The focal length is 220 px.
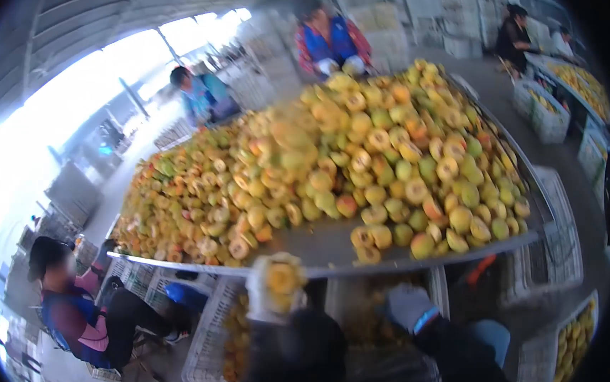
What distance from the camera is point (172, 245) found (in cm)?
73.0

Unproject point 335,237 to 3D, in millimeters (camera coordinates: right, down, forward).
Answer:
(89, 136, 626)

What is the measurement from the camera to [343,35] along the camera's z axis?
110.1 cm

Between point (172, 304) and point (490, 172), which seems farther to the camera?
point (172, 304)

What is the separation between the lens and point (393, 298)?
35.6 cm

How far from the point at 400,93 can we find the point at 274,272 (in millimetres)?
616

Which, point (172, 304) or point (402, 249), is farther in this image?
point (172, 304)

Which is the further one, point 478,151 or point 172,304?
point 172,304

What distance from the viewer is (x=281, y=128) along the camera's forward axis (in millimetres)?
642

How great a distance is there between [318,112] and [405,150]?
0.280m

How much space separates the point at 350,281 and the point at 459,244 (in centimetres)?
50.5

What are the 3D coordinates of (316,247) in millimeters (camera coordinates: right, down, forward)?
(34, 166, 626)

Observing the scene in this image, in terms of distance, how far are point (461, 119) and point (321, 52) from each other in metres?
0.957

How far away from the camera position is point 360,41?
1.109 m

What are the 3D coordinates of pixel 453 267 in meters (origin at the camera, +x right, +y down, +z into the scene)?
(0.538, 0.265, 0.616)

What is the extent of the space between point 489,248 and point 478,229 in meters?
0.073

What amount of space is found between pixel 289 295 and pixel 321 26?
1387 mm

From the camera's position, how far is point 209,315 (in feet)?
2.251

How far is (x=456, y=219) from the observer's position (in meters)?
0.434

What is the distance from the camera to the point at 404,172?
1.748ft

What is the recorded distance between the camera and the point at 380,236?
0.502 metres
